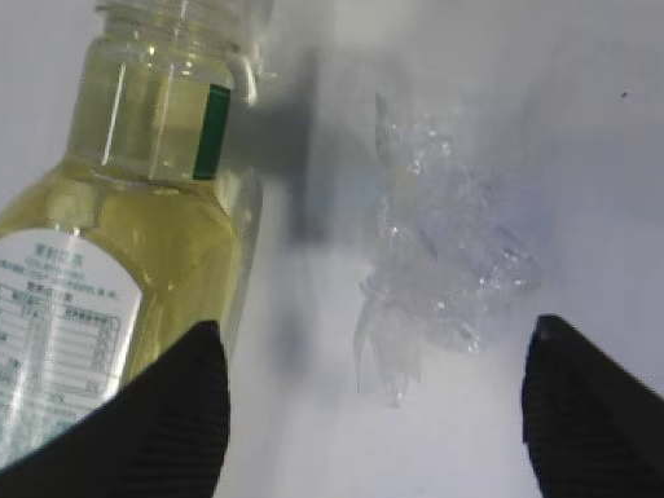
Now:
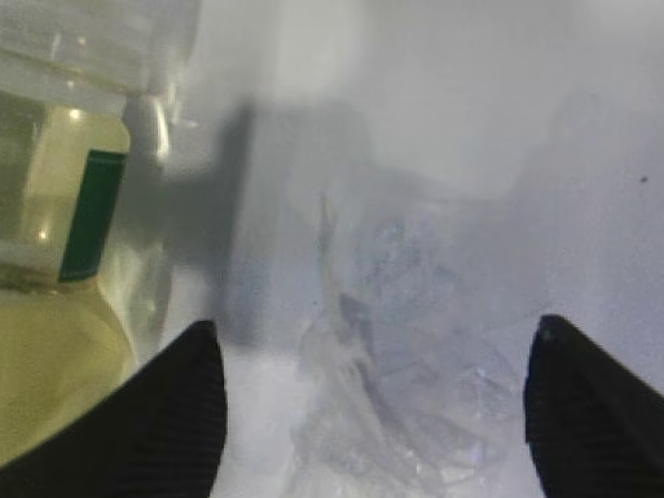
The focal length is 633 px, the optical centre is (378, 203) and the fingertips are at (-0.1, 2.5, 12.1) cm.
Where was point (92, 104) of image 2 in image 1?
[209, 52]
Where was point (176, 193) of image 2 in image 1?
[264, 127]
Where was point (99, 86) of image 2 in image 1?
[213, 39]
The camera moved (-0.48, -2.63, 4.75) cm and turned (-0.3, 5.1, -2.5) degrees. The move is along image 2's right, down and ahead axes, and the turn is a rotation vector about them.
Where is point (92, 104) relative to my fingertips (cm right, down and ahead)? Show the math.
Match in image 1: (209, 52)
Lens distortion: small
With the camera's turn undone = (209, 52) rotated by (0.3, -5.1, 2.5) degrees = (154, 36)
Shift in y = 36 - 104 = -68 px
Pixels from centre = 36 - 203 = -167 px
Depth = (focal length × move down - pixels from centre × move ahead) / shift = (633 × (-2.63) - (-167) × 4.75) / (-68) = (-1664.79 - (-793.25)) / (-68) = -871.54 / (-68) = 12.8 cm
Right of the camera = (x - centre x) × depth / focal length = (92 - 378) × 12.8 / 633 = -5.8 cm
Down from the camera = (y - centre y) × depth / focal length = (104 - 203) × 12.8 / 633 = -2.0 cm
Offset = (right, down, depth) - fingertips = (-5.8, -2.0, 12.8) - (-0.1, 2.5, 12.1) = (-5.7, -4.5, 0.7) cm
Would the fingertips close on that exact spot? no
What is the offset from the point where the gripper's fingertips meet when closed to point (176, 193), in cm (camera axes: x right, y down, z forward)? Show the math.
Match in image 1: (264, 127)
Lens distortion: small
With the camera's turn undone = (264, 127) rotated by (0.3, -5.1, 2.5) degrees = (208, 116)
Shift in y = 116 - 193 = -77 px
Pixels from centre = 116 - 203 = -87 px
Depth = (focal length × move down - pixels from centre × move ahead) / shift = (633 × (-2.63) - (-87) × 4.75) / (-77) = (-1664.79 - (-413.25)) / (-77) = -1251.54 / (-77) = 16.3 cm
Right of the camera = (x - centre x) × depth / focal length = (176 - 378) × 16.3 / 633 = -5.2 cm
Down from the camera = (y - centre y) × depth / focal length = (193 - 203) × 16.3 / 633 = -0.3 cm
Offset = (right, down, depth) - fingertips = (-5.2, -0.3, 16.3) - (-0.1, 2.5, 12.1) = (-5.1, -2.8, 4.2) cm
Would the fingertips close on that exact spot? no
